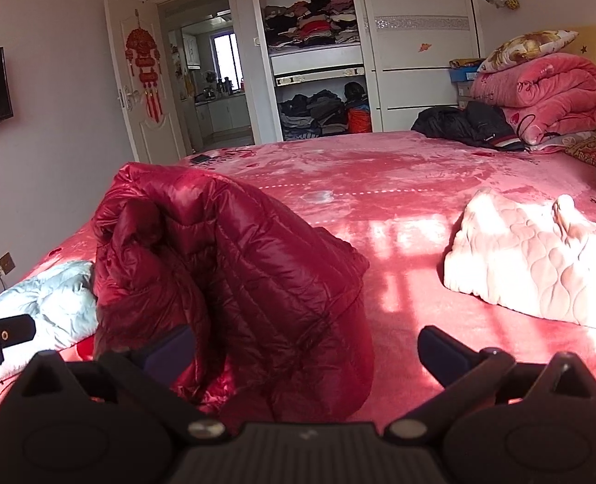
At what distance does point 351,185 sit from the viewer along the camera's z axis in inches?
31.40

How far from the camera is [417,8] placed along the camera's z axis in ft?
6.175

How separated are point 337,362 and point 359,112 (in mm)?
2327

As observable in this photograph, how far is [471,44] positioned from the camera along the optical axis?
1934 mm

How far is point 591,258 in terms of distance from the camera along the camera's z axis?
0.317 metres

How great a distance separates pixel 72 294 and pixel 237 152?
3.779 ft

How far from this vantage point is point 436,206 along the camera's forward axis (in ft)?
2.078

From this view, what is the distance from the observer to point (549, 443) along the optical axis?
0.137 feet

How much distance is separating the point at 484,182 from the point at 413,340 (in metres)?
0.526

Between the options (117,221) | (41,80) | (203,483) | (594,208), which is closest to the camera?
(203,483)

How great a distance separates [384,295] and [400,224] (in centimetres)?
19.4

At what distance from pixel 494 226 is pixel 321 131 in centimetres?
218.3

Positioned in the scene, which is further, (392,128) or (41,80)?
(392,128)

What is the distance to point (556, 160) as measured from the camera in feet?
2.626

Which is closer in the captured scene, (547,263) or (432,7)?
(547,263)

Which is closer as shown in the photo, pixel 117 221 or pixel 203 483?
pixel 203 483

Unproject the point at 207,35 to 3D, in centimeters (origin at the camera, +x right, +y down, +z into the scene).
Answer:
(-152.4, -342.2, 484.4)

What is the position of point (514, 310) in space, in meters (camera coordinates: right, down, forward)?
(0.263, 0.083, 0.354)

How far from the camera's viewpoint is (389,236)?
55.5 cm

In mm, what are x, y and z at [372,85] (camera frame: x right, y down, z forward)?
(514, -1096, 2199)

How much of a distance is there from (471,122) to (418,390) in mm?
1098

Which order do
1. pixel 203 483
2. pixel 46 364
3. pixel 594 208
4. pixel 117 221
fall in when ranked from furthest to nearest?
pixel 594 208, pixel 117 221, pixel 46 364, pixel 203 483

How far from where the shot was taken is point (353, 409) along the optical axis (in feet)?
0.909
